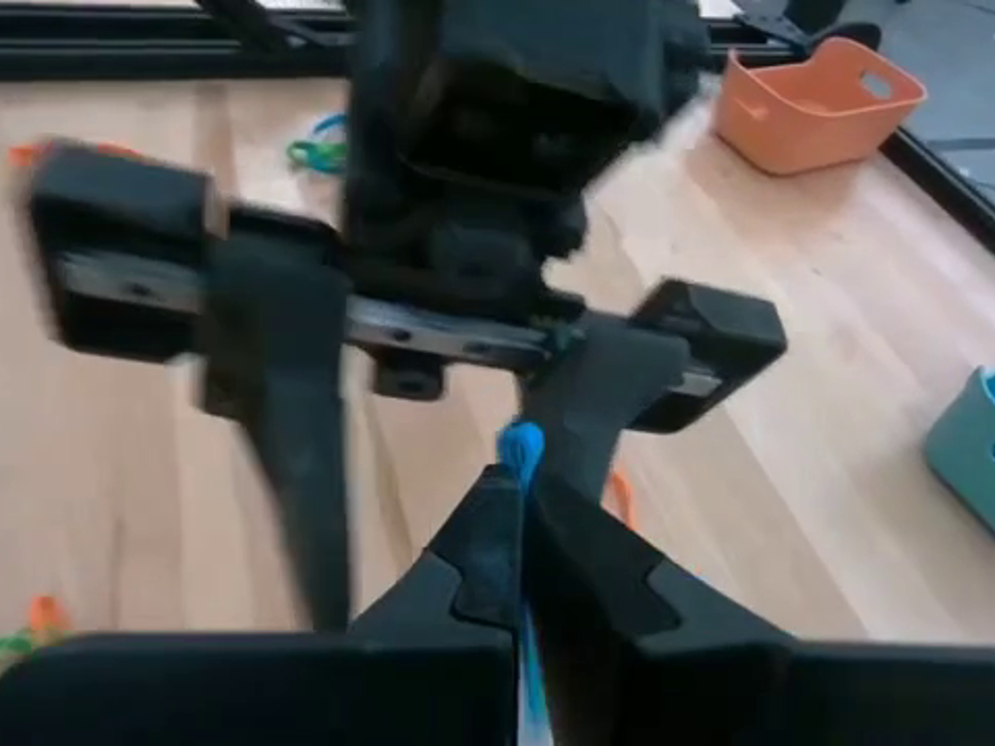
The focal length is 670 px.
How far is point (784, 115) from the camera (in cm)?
48.9
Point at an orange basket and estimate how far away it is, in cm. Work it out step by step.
Position in the image: (809, 115)
Edges: (713, 120), (924, 89)
Size in the image = √((924 − 713)² + (120 − 89)²) = 213 px
Physical size ≈ 16.6 cm
Depth = focal length × physical size ÷ size in the image = 670 × 16.6 ÷ 213 = 52.2 cm
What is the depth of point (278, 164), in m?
0.443
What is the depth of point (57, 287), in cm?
14.5
